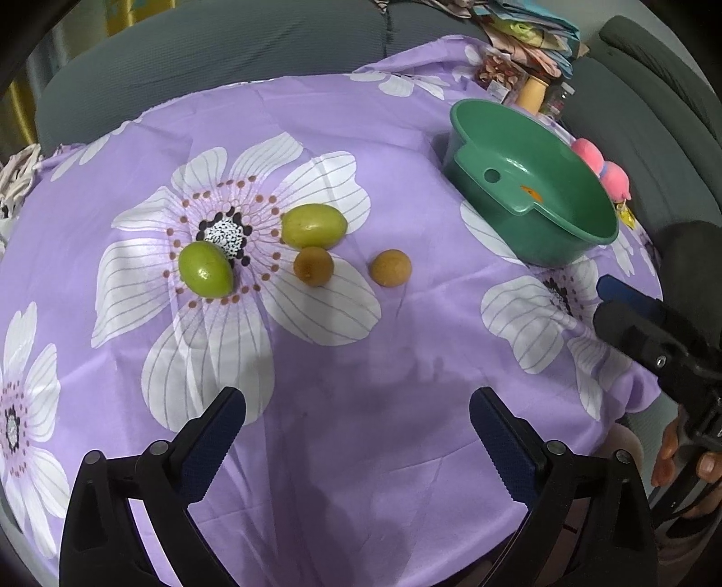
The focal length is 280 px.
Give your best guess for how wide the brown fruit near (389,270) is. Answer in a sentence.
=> For the brown fruit near (389,270), the width is 1.1 inches.
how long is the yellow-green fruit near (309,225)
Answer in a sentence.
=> At its longest, the yellow-green fruit near (309,225) measures roughly 1.8 inches.
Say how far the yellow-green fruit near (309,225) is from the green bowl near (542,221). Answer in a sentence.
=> The estimated distance from the green bowl near (542,221) to the yellow-green fruit near (309,225) is 6.6 inches.
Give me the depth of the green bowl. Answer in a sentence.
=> From where the picture was taken, the green bowl is about 6.5 inches away.
